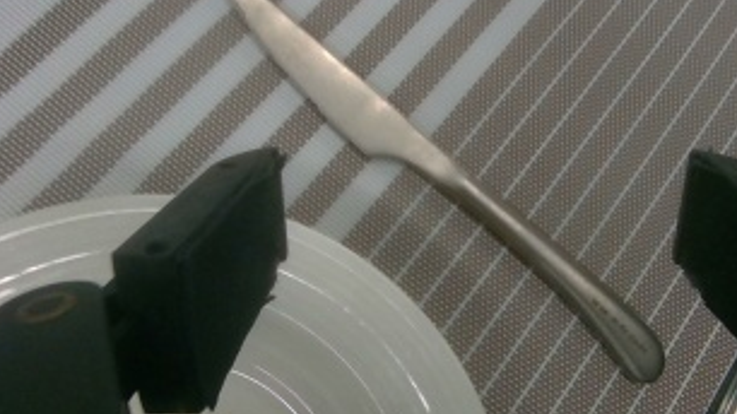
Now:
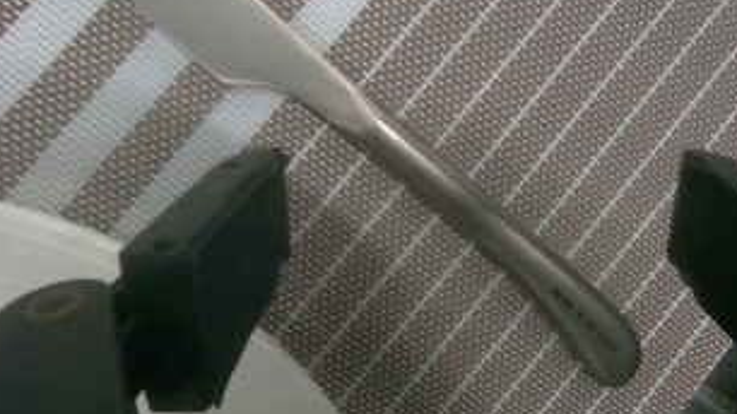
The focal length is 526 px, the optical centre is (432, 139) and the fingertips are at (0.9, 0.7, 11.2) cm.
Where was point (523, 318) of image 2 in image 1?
[572, 328]
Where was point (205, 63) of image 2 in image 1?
[354, 143]
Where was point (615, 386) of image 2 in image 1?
[648, 383]
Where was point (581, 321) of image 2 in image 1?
[615, 325]
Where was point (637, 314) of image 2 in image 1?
[657, 327]
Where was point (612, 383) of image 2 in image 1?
[645, 380]
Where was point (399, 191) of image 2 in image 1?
[479, 230]
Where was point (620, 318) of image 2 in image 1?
[645, 327]
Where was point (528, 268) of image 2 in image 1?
[572, 285]
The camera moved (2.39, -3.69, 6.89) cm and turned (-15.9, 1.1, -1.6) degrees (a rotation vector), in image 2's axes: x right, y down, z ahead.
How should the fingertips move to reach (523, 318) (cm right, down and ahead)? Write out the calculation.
Match in image 1: (572, 328)
Lens distortion: small
With the camera's turn undone = (572, 328) rotated by (15.9, -1.1, 1.6) degrees = (550, 177)
Parallax in y = 177 - 318 = -141 px
Pixels from centre = 177 - 139 = 38 px
Depth = (focal length × move down - pixels from centre × move ahead) / parallax = (526 × (-3.69) - 38 × 6.89) / (-141) = (-1940.94 - 261.82) / (-141) = -2202.76 / (-141) = 15.6 cm
Right of the camera = (x - centre x) × depth / focal length = (523 - 432) × 15.6 / 526 = 2.7 cm
Down from the camera = (y - centre y) × depth / focal length = (318 - 139) × 15.6 / 526 = 5.3 cm
From the fingertips = (right, down, depth) - fingertips = (2.7, 5.3, 15.6) - (0.9, 0.7, 11.2) = (1.8, 4.6, 4.4) cm
Between the fingers? no
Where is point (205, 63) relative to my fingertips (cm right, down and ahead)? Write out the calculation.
Match in image 1: (354, 143)
Lens distortion: small
With the camera's turn undone = (354, 143) rotated by (15.9, -1.1, 1.6) degrees = (342, -9)
Parallax in x = 342 - 205 = 137 px
Pixels from centre = 342 - 432 = -90 px
Depth = (focal length × move right - pixels from centre × move ahead) / parallax = (526 × 2.39 - (-90) × 6.89) / 137 = (1257.14 - (-620.1)) / 137 = 1877.24 / 137 = 13.7 cm
Right of the camera = (x - centre x) × depth / focal length = (205 - 432) × 13.7 / 526 = -5.9 cm
Down from the camera = (y - centre y) × depth / focal length = (63 - 139) × 13.7 / 526 = -2.0 cm
From the fingertips = (right, down, depth) - fingertips = (-5.9, -2.0, 13.7) - (0.9, 0.7, 11.2) = (-6.8, -2.7, 2.5) cm
Between the fingers? no
